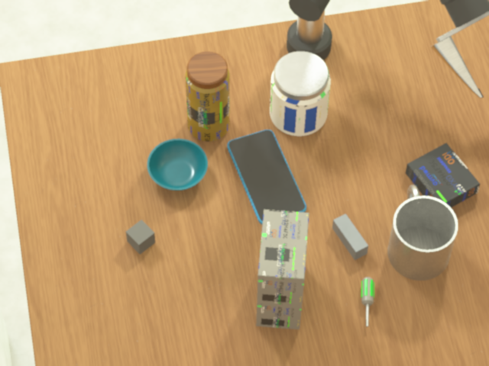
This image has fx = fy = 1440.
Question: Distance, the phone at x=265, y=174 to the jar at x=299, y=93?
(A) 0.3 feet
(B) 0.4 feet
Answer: B

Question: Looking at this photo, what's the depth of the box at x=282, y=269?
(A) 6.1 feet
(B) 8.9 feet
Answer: A

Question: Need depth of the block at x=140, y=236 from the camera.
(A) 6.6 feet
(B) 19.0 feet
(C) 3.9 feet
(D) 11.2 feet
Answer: A

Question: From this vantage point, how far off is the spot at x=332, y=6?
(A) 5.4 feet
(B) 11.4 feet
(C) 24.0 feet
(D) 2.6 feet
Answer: B

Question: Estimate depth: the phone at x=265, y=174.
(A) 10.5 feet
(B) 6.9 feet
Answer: B

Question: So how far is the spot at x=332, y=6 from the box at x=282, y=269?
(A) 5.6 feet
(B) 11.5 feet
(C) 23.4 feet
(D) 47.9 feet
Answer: A

